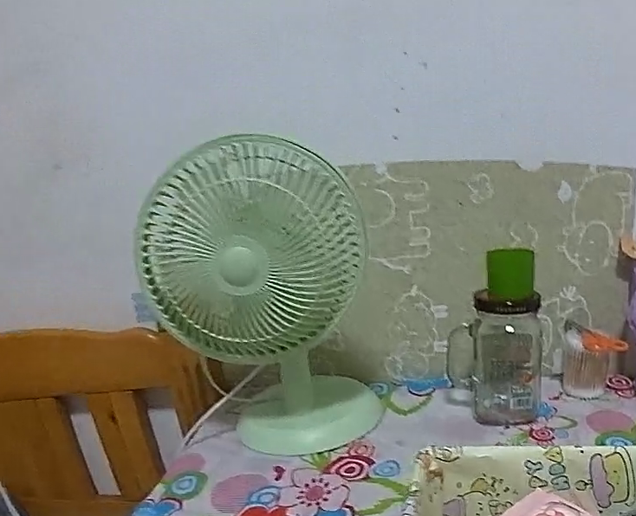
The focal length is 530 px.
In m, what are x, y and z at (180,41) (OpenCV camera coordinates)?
(-0.200, -0.307, 0.682)

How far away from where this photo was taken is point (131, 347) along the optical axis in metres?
0.727

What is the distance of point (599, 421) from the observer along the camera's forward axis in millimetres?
506

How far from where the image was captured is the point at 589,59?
22.96 inches

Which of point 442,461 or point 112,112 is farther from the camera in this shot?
point 112,112

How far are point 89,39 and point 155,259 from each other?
448mm

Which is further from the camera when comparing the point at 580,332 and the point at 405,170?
the point at 405,170

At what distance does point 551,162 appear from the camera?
2.021 feet

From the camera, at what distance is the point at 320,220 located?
462 millimetres

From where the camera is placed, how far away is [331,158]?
671 millimetres

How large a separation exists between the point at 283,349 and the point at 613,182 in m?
0.452

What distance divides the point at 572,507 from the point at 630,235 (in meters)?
0.464

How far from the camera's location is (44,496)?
834 millimetres

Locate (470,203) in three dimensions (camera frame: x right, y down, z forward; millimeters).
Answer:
(184, -73, 646)

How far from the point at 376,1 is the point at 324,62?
102 millimetres

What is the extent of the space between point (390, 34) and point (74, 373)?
0.646 meters

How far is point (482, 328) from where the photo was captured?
534mm

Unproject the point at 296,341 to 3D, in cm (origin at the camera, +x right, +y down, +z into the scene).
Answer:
(-2.0, 7.8, 50.3)

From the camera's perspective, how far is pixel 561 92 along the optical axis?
600 mm

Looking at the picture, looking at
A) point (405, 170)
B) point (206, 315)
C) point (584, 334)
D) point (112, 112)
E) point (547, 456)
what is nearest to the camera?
point (547, 456)

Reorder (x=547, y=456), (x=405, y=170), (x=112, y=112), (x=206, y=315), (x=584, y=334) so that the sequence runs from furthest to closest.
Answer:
(x=112, y=112)
(x=405, y=170)
(x=584, y=334)
(x=206, y=315)
(x=547, y=456)

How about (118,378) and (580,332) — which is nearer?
(580,332)

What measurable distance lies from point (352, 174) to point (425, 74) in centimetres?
15.4
